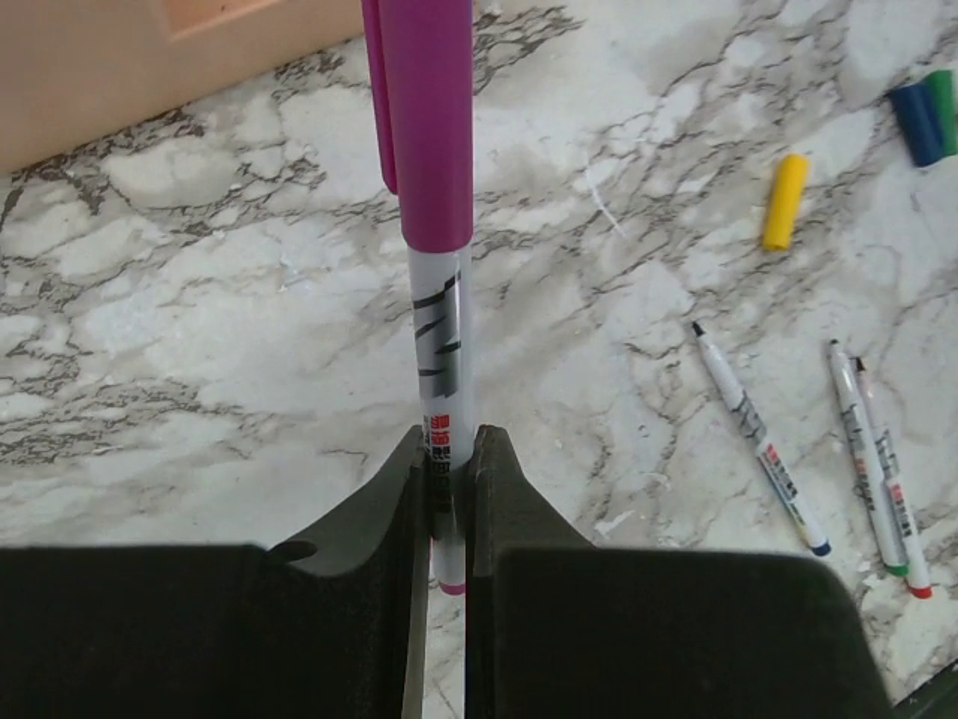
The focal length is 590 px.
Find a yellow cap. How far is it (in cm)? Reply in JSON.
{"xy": [794, 168], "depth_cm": 26.2}
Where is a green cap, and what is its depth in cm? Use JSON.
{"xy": [936, 89], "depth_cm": 28.8}
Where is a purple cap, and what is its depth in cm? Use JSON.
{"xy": [416, 38], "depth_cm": 6.9}
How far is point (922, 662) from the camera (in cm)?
31.6
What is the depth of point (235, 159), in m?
0.20
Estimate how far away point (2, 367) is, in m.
0.18
